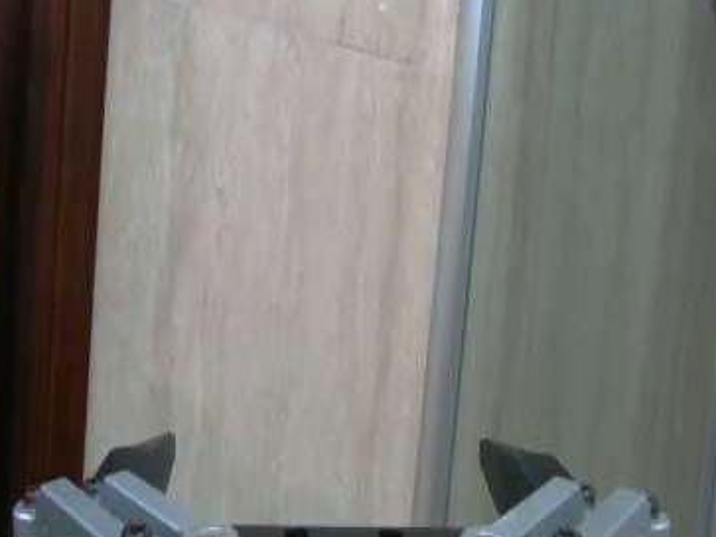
Input: Along the viewing direction, how far away is the surface at (265, 133) in cm? Just the number.
Output: 77.2
Input: Along the viewing direction, how far away is the surface at (83, 326) in cm? Just the number.
Output: 65.4
Input: Along the viewing direction, how far away is the surface at (381, 395) in cm? Just the number.
Output: 90.0
